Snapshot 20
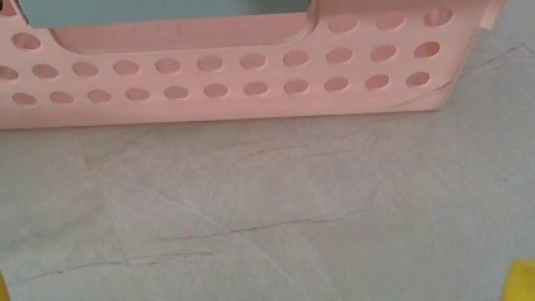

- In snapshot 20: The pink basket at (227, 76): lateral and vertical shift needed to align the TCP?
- 0.8 cm left / 0.4 cm up.
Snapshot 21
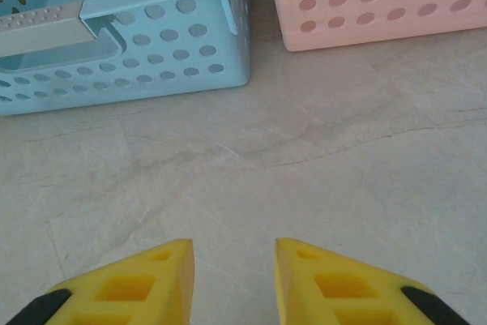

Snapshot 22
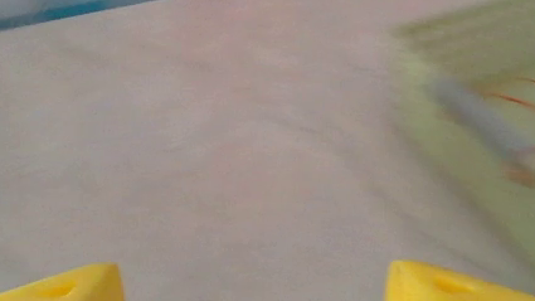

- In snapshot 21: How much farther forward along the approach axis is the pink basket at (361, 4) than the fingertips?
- 10.2 cm.
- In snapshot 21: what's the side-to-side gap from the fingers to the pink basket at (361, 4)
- 6.4 cm right.
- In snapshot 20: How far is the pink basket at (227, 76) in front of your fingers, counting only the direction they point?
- 9.2 cm.
